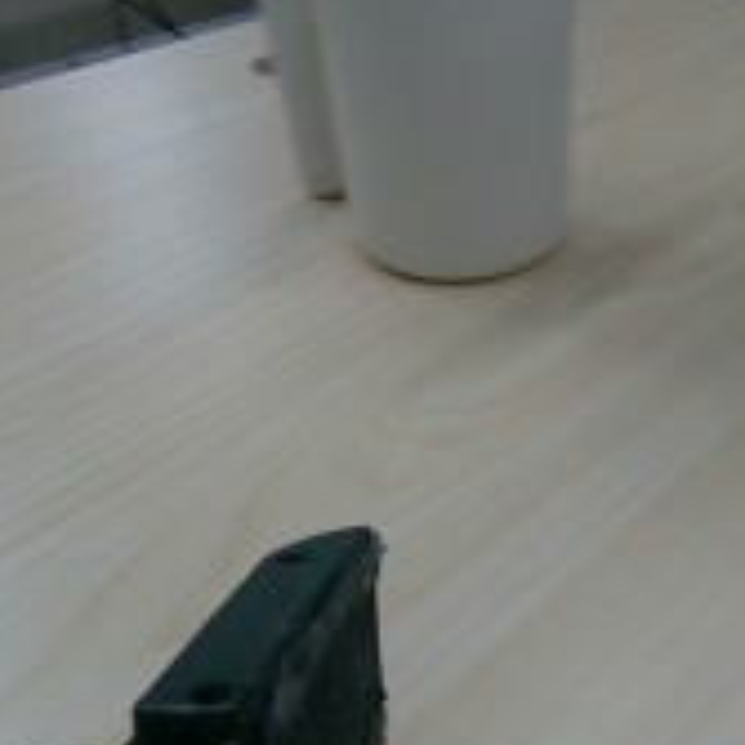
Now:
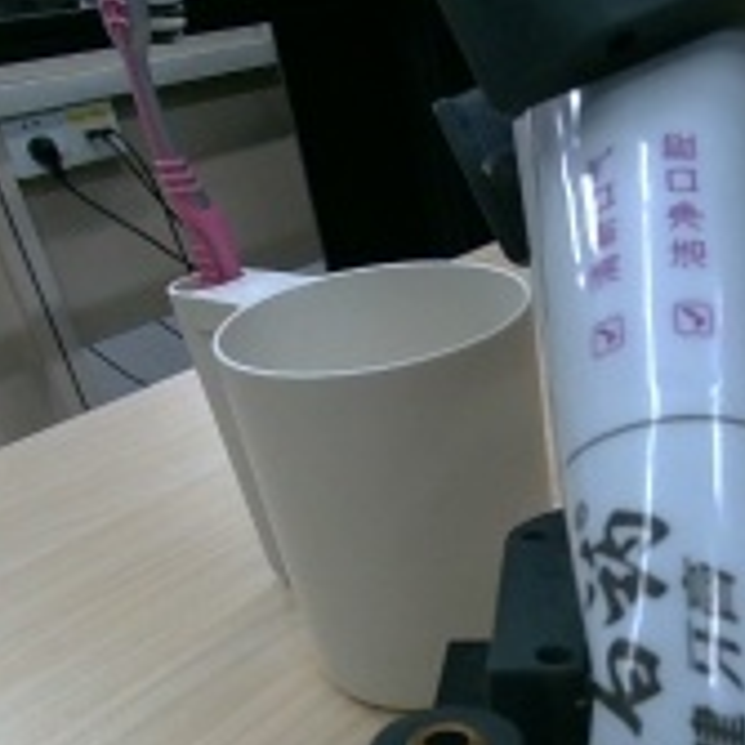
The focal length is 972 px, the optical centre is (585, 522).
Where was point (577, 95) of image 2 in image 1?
moved
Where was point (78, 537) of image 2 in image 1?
[100, 160]
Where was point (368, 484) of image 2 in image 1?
[435, 43]
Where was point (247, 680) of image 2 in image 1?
[291, 261]
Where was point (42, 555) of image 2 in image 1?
[68, 171]
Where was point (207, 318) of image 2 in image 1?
out of view
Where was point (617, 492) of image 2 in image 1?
moved
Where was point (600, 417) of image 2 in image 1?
moved
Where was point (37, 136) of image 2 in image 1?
out of view
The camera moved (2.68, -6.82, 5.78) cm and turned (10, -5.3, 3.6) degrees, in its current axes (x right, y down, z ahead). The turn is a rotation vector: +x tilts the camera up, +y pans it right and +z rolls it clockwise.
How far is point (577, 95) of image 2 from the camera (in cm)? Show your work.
Match in image 1: it moved, so can't triangulate
Estimated depth ≈ 8.4 cm
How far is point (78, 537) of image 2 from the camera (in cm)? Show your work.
Match in image 1: (100, 160)
Lens distortion: small
With the camera's turn undone = (100, 160) rotated by (-10, 5.3, -3.6) degrees = (211, 379)
Parallax in y = 379 - 537 = -158 px
Pixels from centre = 379 - 522 = -143 px
Depth = (focal length × move down - pixels from centre × move ahead) / parallax = (972 × (-6.82) - (-143) × 5.78) / (-158) = (-6629.04 - (-826.54)) / (-158) = -5802.5 / (-158) = 36.7 cm
